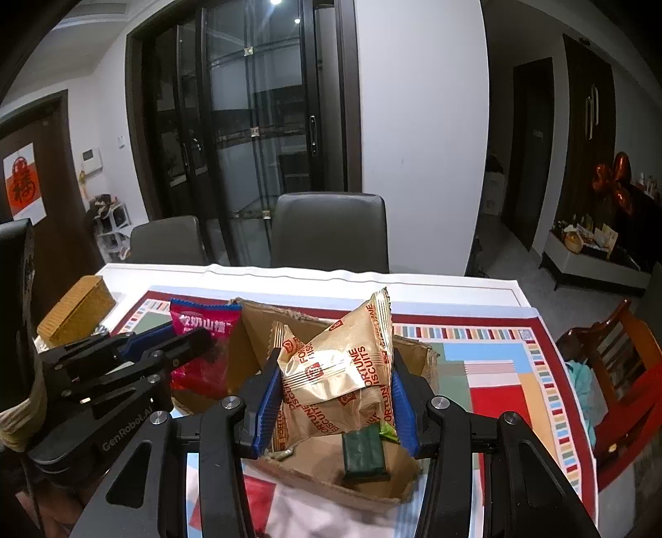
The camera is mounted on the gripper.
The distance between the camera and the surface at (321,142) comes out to 3.8 ft.
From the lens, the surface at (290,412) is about 0.3 ft away.
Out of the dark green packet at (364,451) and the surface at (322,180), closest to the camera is the dark green packet at (364,451).
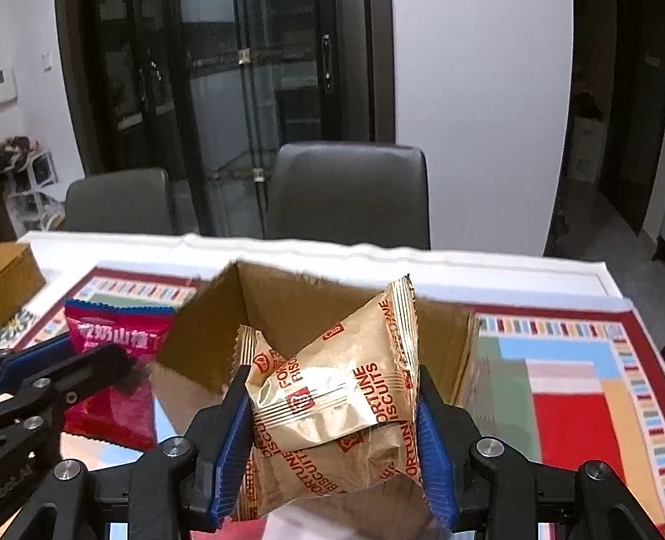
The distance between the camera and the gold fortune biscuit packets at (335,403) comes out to 0.3 ft.
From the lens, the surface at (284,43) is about 4.1 ft away.
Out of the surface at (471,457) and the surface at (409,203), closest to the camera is the surface at (471,457).
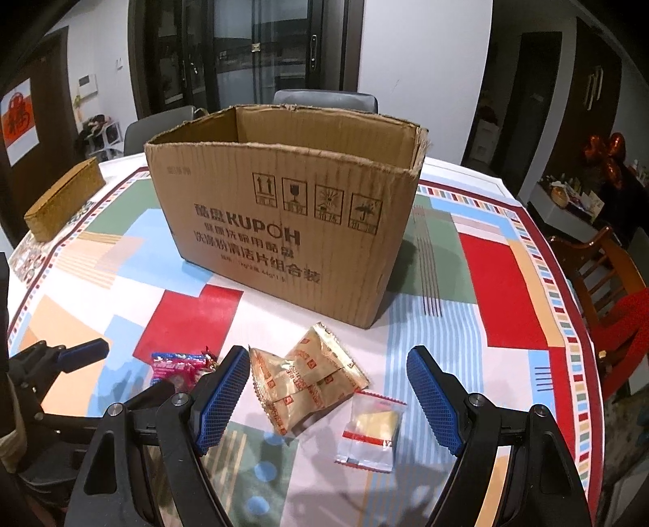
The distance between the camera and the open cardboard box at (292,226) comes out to 0.5 ft.
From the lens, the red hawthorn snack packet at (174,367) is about 0.6 ft away.
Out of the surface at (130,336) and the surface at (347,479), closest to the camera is the surface at (347,479).
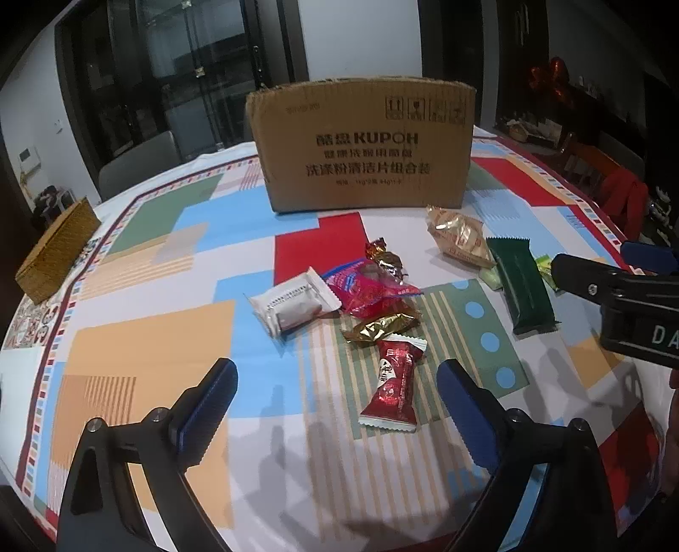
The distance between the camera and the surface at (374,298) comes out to 0.6 ft.
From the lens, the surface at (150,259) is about 1.0 ft away.
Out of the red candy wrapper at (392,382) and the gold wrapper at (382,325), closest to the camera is the red candy wrapper.
